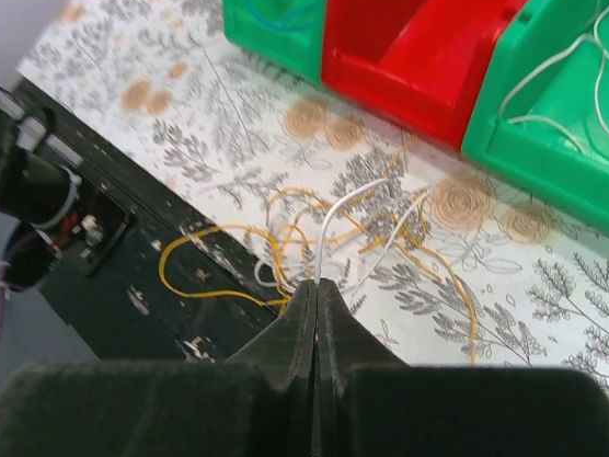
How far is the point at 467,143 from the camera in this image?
24.7cm

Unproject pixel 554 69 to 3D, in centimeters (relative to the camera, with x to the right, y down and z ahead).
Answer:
(16.0, -10.1, 26.7)

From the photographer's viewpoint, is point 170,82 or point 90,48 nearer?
point 170,82

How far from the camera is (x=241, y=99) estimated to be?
39.2 centimetres

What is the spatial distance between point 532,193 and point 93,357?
0.357m

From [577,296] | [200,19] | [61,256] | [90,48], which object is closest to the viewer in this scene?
[577,296]

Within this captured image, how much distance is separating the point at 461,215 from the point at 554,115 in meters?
0.085

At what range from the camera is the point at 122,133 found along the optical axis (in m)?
0.450

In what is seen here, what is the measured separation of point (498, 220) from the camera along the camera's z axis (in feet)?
0.847

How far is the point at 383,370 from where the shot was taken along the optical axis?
0.110 feet

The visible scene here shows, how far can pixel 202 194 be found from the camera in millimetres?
371

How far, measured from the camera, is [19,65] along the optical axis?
1.978 feet

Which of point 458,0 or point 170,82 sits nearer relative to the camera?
point 458,0

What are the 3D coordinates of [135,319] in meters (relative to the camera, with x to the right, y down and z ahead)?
(-0.139, 0.075, 0.357)

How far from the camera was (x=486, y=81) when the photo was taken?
0.752 feet

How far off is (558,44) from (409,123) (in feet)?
0.323

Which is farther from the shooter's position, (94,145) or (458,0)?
(94,145)

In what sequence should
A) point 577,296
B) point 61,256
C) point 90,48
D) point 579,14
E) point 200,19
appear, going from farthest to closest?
point 90,48, point 200,19, point 61,256, point 579,14, point 577,296

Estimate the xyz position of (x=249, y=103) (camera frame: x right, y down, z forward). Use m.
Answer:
(-0.049, -0.110, 0.385)

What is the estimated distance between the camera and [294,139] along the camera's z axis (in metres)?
0.349

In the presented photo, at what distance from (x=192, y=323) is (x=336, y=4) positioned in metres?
0.251

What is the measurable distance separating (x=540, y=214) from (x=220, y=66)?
0.315 m

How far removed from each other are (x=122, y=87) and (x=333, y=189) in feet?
0.987
